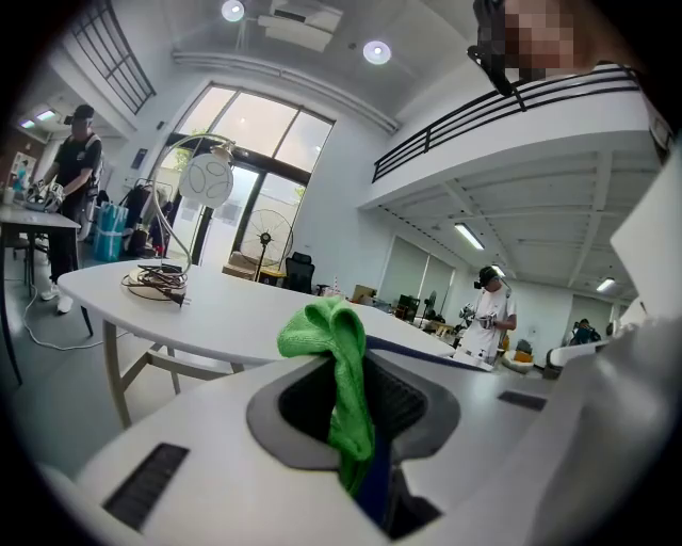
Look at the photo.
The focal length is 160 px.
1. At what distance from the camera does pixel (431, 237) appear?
433.8 cm
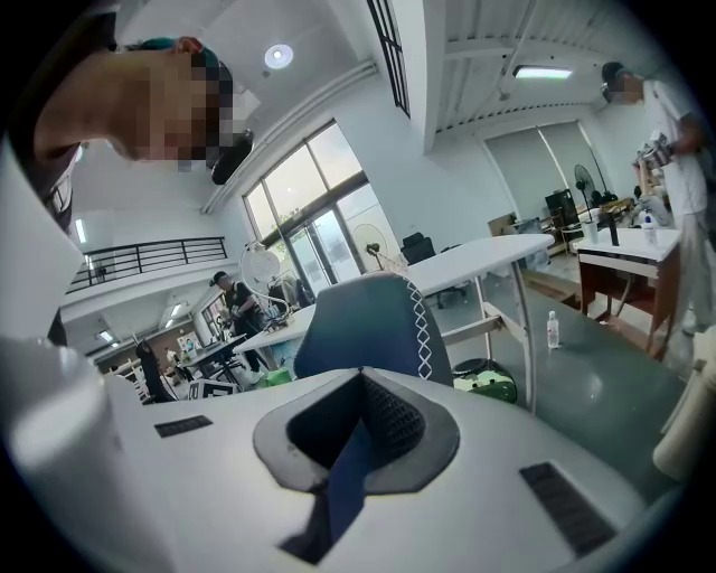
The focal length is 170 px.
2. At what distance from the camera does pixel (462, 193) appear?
255.7 cm
